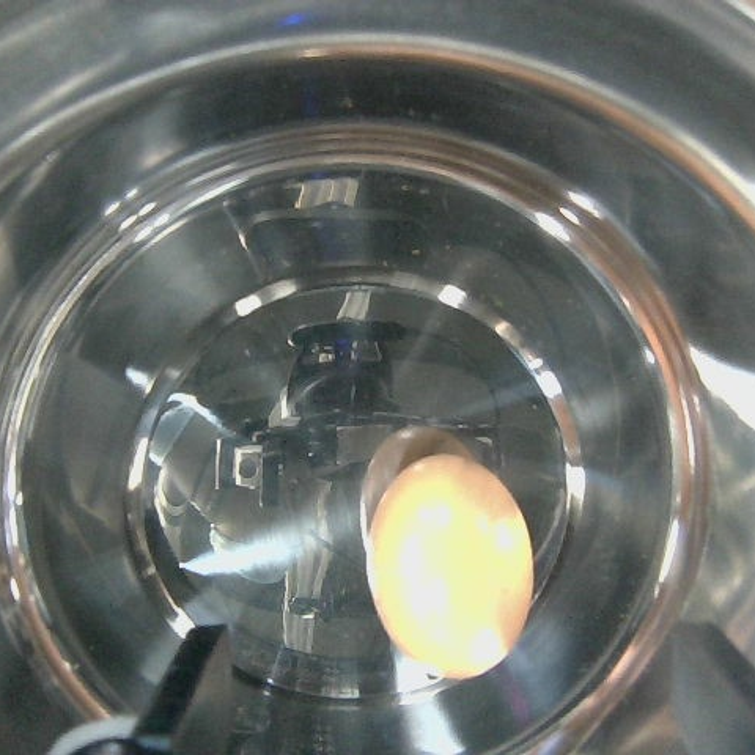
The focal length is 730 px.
width of the egg at (447, 559), in m? Number only.
0.039

Tell me how far into the scene the egg at (447, 559) sits, measured from the camera. [m] Number only.
0.164

